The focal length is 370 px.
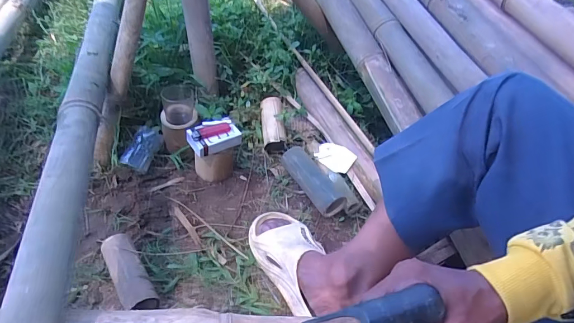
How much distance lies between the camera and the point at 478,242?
0.658 meters

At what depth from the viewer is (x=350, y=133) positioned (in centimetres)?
84.4

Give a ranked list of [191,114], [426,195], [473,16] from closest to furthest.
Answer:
[426,195], [473,16], [191,114]

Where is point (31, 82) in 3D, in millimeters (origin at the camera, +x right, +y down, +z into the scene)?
(-577, -177, 829)

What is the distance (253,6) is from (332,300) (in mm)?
957

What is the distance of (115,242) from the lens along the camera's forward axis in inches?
25.14

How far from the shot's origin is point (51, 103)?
81.7 centimetres

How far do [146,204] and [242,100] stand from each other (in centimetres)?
35.6

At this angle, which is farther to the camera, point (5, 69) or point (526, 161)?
point (5, 69)

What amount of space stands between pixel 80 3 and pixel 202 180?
2.266 ft

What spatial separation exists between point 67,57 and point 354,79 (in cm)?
73.5

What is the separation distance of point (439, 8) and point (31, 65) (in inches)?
36.97

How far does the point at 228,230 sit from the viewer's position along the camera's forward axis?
0.733m

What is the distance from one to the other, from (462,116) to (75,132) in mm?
547

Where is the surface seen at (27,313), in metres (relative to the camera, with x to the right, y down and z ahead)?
(-0.250, 0.147, 0.356)

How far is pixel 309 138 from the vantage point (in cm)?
92.9

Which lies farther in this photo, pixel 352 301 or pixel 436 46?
pixel 436 46

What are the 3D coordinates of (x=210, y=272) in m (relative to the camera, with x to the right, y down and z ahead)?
(-0.136, 0.198, 0.660)

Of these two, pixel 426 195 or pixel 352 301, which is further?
pixel 352 301

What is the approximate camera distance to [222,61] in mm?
936

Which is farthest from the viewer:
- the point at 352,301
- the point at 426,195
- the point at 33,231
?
the point at 352,301

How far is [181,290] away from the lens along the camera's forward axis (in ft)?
2.082

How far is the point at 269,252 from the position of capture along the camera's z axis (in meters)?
0.637
